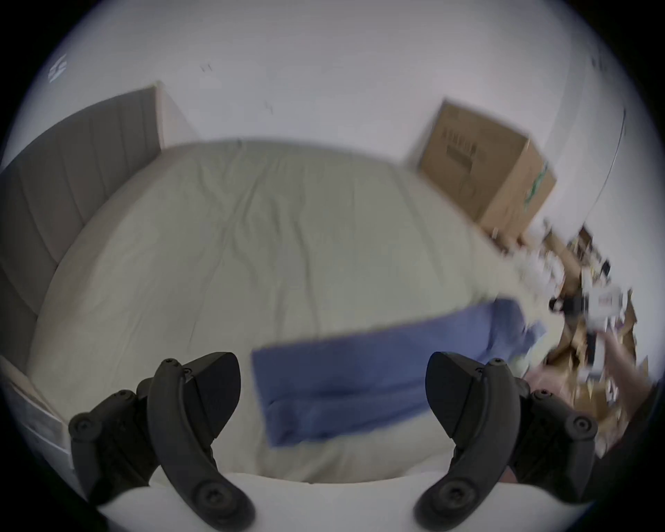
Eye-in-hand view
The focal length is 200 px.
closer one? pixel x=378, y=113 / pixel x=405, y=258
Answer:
pixel x=405, y=258
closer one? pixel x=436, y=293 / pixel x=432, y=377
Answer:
pixel x=432, y=377
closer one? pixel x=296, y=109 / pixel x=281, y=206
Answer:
pixel x=281, y=206
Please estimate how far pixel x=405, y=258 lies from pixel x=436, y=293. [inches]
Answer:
4.8 inches
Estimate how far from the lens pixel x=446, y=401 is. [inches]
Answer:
2.6 inches
